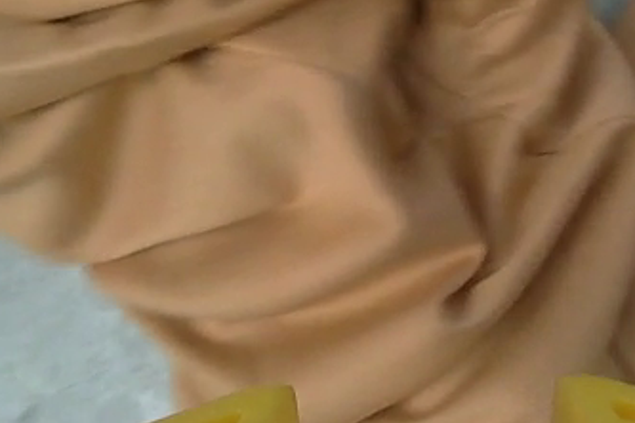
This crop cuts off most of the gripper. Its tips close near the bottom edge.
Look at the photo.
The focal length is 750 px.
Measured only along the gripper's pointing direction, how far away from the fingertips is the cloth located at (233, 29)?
10.0 centimetres
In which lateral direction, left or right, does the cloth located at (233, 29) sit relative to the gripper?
left
